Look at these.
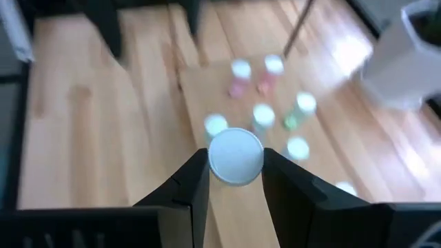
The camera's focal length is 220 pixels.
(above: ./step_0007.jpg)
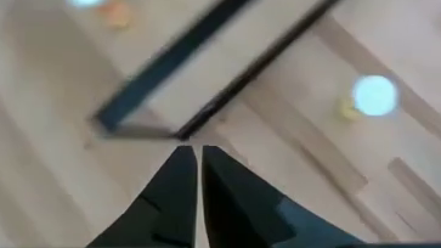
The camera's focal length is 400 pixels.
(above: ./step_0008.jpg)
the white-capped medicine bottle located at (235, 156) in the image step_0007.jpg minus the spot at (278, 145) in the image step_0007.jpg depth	-22 cm
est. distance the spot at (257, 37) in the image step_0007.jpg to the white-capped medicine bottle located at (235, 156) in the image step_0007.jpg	44 cm
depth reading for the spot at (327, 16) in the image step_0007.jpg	54 cm
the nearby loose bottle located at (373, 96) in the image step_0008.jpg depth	26 cm
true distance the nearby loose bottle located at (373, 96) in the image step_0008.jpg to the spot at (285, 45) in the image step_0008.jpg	8 cm
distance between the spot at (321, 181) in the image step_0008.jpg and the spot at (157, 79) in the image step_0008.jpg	20 cm
